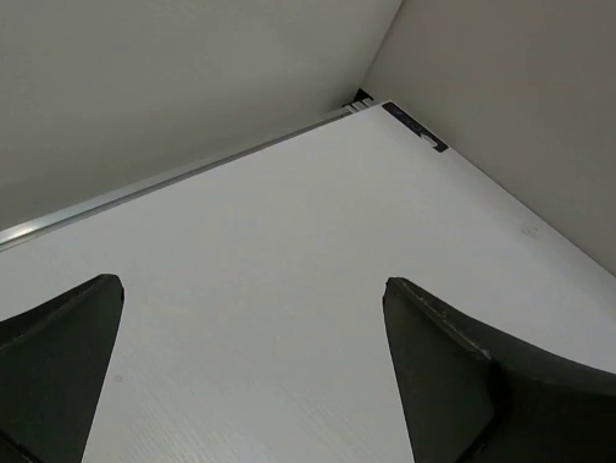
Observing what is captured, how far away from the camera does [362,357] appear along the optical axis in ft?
1.25

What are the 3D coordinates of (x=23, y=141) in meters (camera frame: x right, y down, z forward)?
(-0.221, -0.071, 0.354)

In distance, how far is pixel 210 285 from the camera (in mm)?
368

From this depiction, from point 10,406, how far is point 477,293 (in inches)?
18.56

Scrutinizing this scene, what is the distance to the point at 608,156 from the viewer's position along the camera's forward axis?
586 millimetres

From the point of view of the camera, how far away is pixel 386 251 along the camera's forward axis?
0.48 m

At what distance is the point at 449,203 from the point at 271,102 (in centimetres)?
24.9

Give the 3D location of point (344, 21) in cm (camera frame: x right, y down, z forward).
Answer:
(4.4, -25.7, 59.1)

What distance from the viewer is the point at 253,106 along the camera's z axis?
565mm

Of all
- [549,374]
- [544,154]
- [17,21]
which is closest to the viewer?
[549,374]

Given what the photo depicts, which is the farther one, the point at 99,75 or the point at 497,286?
the point at 497,286

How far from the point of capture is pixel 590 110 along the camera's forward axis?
58.0 centimetres

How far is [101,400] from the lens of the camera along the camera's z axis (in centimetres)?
28.0

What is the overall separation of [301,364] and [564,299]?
1.153 ft

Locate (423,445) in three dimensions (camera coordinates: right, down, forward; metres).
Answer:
(0.027, 0.050, 0.114)

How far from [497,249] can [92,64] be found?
46.2 cm

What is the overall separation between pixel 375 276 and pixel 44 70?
0.32 meters

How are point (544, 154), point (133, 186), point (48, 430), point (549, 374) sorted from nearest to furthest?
point (549, 374), point (48, 430), point (133, 186), point (544, 154)

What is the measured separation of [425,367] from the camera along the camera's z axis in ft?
0.37

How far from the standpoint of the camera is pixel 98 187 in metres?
0.45

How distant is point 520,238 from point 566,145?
12.7 centimetres

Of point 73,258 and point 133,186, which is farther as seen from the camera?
point 133,186
